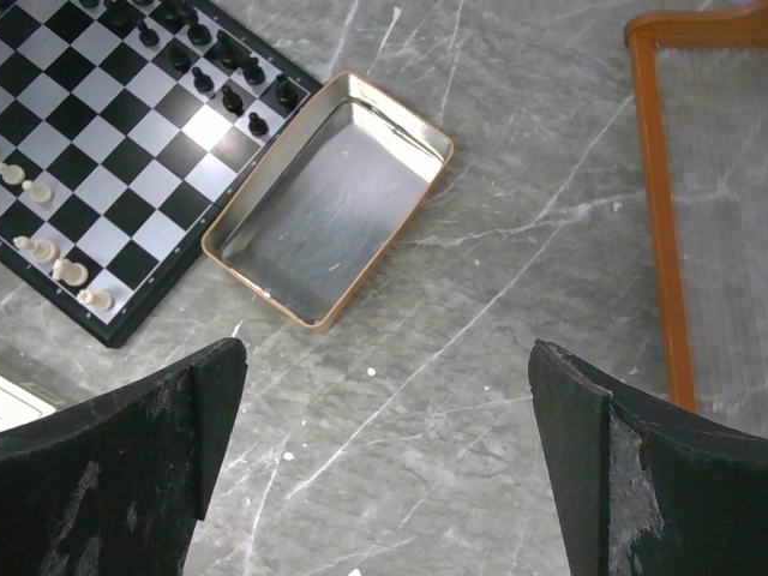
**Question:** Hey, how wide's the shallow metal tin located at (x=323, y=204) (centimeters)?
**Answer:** 12.4 centimeters

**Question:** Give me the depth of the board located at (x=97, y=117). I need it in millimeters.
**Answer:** 439 millimeters

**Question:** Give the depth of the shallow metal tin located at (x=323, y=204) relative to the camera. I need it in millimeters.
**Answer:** 452 millimeters

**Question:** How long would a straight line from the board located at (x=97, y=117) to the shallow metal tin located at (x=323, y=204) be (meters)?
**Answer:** 0.204 meters

